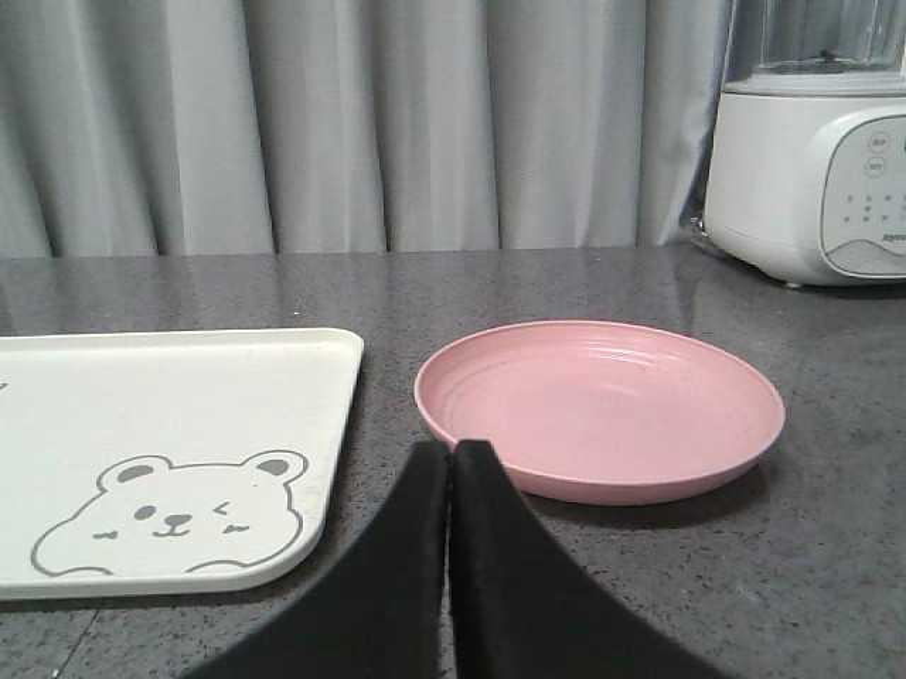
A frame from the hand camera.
- the tray at (167, 466) depth from viewpoint: 369 millimetres.
- fingertip approach distance the plate at (596, 410): 263 millimetres.
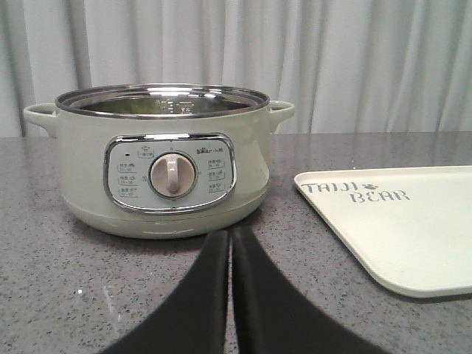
- the steel pot depth from viewpoint: 316 millimetres.
- fingertip approach distance the tray: 264 millimetres.
